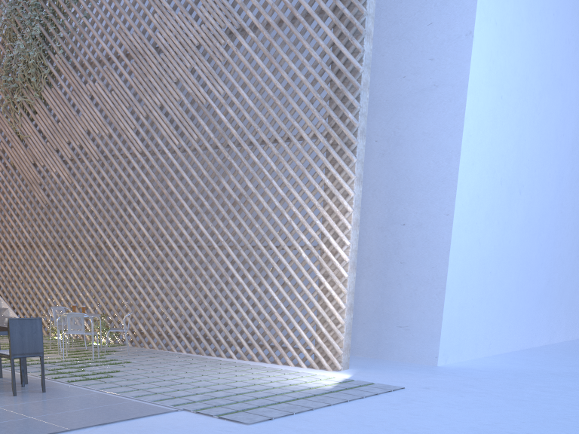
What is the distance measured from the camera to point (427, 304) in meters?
5.36

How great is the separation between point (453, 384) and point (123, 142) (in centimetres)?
361

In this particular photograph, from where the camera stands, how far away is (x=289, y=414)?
3010 millimetres

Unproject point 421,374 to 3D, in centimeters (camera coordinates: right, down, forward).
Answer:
(101, 115, 467)

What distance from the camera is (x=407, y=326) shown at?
5438mm

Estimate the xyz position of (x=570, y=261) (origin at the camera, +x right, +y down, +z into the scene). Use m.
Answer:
(3.45, 0.56, 8.11)

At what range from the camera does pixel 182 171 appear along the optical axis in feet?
18.3

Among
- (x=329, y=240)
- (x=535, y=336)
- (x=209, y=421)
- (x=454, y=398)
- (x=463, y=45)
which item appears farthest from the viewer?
(x=535, y=336)

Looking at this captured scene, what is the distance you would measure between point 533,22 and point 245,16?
265 centimetres

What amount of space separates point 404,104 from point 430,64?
324 mm

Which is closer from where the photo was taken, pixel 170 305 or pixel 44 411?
pixel 44 411

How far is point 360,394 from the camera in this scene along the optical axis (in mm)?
3658

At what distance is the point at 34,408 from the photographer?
289 centimetres

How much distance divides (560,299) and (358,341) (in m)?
3.50

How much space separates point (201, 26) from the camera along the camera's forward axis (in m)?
5.56

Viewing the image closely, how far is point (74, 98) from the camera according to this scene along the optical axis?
6295 millimetres

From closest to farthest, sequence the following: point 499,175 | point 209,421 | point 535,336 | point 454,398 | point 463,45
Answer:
point 209,421
point 454,398
point 463,45
point 499,175
point 535,336

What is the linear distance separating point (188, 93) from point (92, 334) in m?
2.13

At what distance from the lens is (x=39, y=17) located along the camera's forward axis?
6649 millimetres

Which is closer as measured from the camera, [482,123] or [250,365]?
[250,365]

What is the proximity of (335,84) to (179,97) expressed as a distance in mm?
1394

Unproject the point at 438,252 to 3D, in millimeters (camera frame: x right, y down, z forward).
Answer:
(1217, 295, 5368)

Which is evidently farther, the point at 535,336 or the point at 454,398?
the point at 535,336
